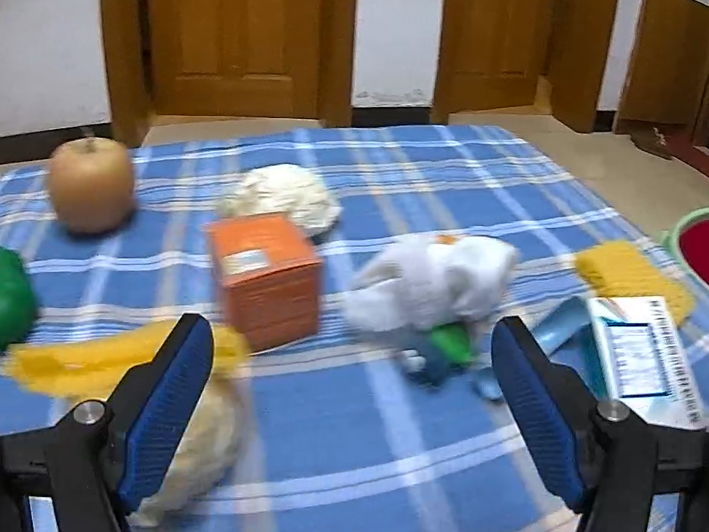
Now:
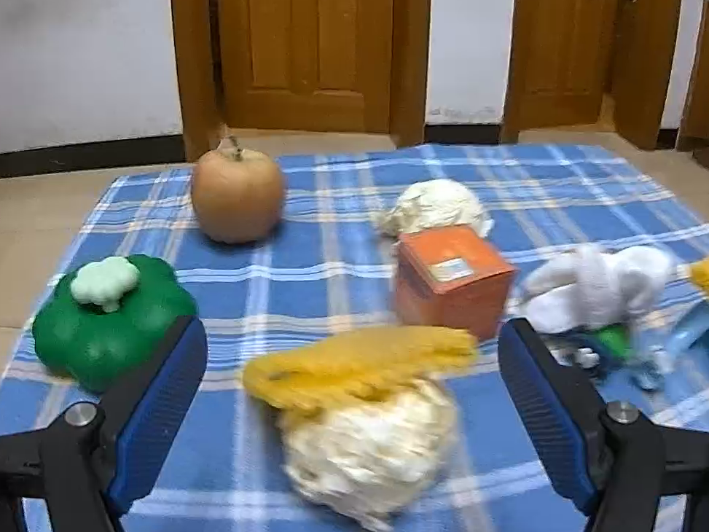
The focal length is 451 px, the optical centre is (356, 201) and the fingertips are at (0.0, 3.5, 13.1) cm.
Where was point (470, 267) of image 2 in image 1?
[267, 258]
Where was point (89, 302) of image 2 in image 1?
out of view
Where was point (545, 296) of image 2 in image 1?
[368, 290]
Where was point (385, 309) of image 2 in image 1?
[208, 301]
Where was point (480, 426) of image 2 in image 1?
[277, 430]
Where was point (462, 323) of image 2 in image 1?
[265, 319]
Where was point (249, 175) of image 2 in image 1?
[96, 166]
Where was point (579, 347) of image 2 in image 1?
[404, 349]
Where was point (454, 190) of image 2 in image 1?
[294, 175]
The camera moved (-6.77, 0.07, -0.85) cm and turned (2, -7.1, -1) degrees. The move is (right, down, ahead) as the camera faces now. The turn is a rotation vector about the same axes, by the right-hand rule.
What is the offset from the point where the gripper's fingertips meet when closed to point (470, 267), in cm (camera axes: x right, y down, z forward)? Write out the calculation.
In image 1: (267, 258)
Lens distortion: small
Corrected for the turn = (267, 258) rotated by (-2, 7.1, 1) degrees = (323, 272)
Shift in x = 323 - 470 = -147 px
Pixels from centre = 323 - 356 = -33 px
Depth = (focal length * move right - pixels from centre * move ahead) / shift = (451 * (-6.77) - (-33) * (-0.85)) / (-147) = (-3053.27 - 28.05) / (-147) = -3081.32 / (-147) = 21.0 cm
Right of the camera: about 5.5 cm
Down from the camera: about 3.2 cm
Offset = (right, down, depth) - fingertips = (5.5, 3.2, 21.0) - (0.0, 3.5, 13.1) = (5.5, -0.3, 7.9) cm
If I closed now, would that point be between the fingertips? no
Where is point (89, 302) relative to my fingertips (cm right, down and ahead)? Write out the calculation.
In image 1: out of view, so can't triangulate
Estimated depth: about 19.4 cm
Right of the camera: about -13.4 cm
Down from the camera: about 5.1 cm
Offset = (right, down, depth) - fingertips = (-13.4, 5.1, 19.4) - (0.0, 3.5, 13.1) = (-13.4, 1.6, 6.3) cm
If I closed now, would that point be between the fingertips? no
